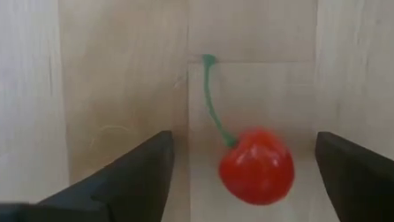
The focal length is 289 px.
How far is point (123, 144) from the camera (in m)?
0.11
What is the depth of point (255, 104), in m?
0.11
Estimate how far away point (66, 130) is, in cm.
11.0
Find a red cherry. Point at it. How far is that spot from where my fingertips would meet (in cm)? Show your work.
Where the fingertips would meet: pixel (240, 148), depth ≈ 10.9 cm
Red cherry: pixel (256, 165), depth ≈ 9.6 cm
Forward = object depth - fingertip depth = 9.6 - 10.9 = -1.3 cm
Right of the fingertips ≈ 0.4 cm
Down from the fingertips ≈ 0.4 cm
Total distance = √(forward² + right² + down²) = √((-1.3)² + 0.4² + 0.4²) = 1.4 cm
